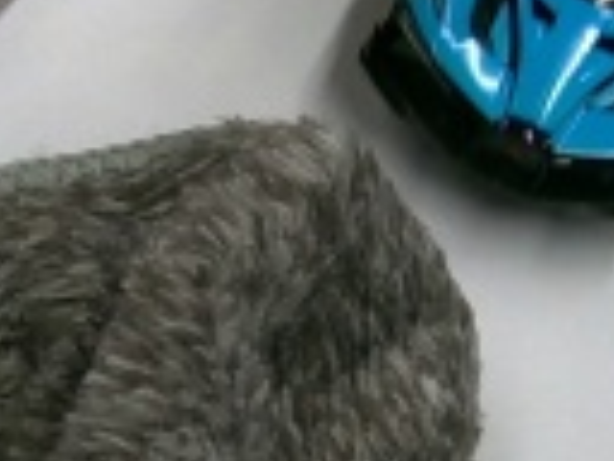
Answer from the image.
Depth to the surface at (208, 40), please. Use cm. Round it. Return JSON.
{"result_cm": 23}
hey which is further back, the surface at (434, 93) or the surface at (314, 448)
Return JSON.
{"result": "surface at (434, 93)"}
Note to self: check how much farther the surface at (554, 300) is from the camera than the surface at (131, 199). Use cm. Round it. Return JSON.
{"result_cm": 5}
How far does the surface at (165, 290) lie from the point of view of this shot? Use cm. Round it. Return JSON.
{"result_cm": 12}
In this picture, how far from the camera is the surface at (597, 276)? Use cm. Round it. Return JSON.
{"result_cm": 22}
